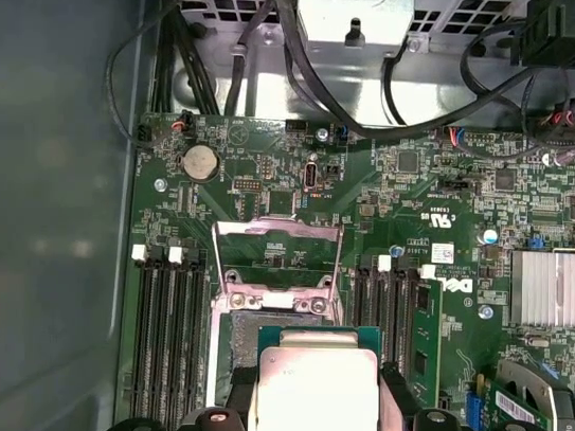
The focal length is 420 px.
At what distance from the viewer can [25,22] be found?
142 millimetres

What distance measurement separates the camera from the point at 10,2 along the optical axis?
132mm

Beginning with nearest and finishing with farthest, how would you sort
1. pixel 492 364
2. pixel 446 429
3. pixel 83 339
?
pixel 446 429, pixel 83 339, pixel 492 364

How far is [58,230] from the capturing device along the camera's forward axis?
178 mm

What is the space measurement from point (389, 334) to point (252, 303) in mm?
79

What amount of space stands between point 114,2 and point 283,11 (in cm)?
9.4

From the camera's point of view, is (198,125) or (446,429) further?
(198,125)

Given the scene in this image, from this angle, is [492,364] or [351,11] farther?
[492,364]

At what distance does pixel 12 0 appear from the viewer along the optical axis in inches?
5.25

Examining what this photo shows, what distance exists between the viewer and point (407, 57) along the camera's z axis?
0.877ft

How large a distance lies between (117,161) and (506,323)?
0.786 ft

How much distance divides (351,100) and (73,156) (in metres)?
0.17

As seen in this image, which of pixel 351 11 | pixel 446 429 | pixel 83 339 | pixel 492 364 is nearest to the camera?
pixel 446 429

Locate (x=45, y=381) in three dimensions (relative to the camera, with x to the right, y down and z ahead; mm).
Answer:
(-102, 70, 178)

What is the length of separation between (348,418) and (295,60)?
14.9 centimetres

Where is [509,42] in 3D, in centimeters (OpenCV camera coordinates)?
(14.1, -11.0, 26.1)

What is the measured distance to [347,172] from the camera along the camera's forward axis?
0.25 metres

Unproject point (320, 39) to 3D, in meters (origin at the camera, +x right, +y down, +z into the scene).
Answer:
(0.014, -0.072, 0.171)

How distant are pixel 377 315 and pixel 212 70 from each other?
185 mm

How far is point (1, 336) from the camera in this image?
5.83 inches

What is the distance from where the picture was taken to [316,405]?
147mm

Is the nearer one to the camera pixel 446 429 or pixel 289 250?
pixel 446 429

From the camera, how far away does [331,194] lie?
249 millimetres
